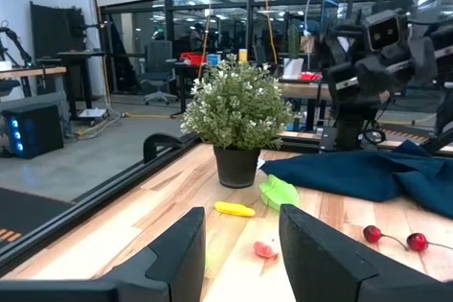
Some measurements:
* **fingertip distance (the red cherry at pixel x=416, y=240) (inches):** 15
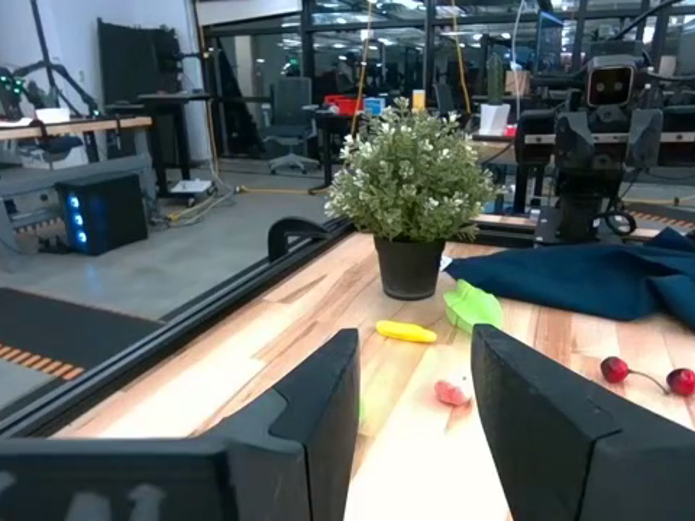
* **fingertip distance (the red cherry at pixel x=614, y=368) (inches):** 14
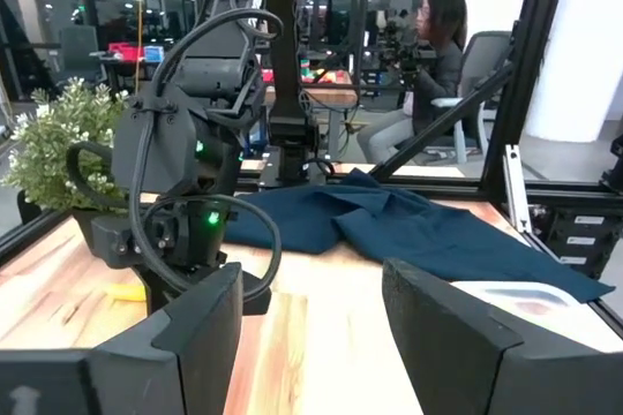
* **fingertip distance (the potted plant at pixel x=73, y=119) (inches):** 16
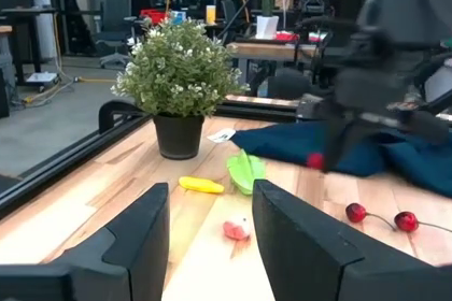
* **fingertip distance (the red cherry at pixel x=406, y=221) (inches):** 15
